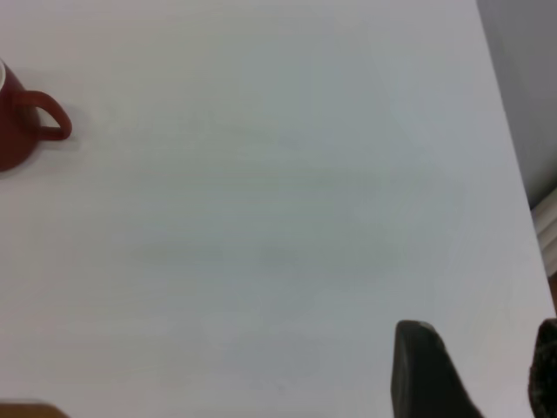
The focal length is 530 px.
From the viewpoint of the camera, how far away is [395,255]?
1.672 feet

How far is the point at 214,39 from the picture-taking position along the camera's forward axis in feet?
2.025

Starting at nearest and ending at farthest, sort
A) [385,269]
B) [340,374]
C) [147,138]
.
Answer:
[340,374] → [385,269] → [147,138]

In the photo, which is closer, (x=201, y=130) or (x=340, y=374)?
(x=340, y=374)

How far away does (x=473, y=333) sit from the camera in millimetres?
480

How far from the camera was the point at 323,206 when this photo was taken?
1.734ft

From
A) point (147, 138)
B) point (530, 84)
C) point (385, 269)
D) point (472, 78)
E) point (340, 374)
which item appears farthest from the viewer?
point (530, 84)

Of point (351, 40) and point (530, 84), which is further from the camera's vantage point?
point (530, 84)

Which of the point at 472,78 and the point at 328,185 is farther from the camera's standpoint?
the point at 472,78

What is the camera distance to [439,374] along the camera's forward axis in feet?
0.319

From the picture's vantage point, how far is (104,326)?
461 mm

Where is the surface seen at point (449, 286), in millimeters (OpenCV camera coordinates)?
(165, 69, 499)

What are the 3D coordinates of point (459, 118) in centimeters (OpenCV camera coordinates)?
(20.6, -10.5, 58.9)

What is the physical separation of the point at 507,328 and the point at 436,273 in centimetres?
7.8

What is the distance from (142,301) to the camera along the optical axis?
1.554 feet

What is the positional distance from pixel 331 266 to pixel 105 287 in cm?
20.7

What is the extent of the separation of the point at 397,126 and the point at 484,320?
0.221m

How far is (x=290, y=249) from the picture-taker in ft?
1.658

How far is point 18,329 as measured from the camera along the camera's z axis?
1.495 ft

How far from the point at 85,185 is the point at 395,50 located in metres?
0.381

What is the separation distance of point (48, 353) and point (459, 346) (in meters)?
0.355

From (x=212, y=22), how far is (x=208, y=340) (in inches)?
14.82

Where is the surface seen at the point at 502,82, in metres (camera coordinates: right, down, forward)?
(0.349, -0.201, 0.816)
